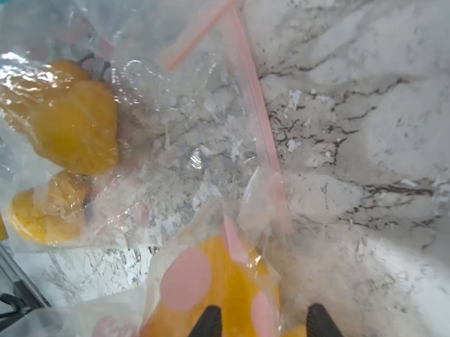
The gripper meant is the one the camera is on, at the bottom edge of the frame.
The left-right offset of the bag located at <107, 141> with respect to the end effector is 14 cm to the left.
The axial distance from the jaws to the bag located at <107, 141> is 15 cm.
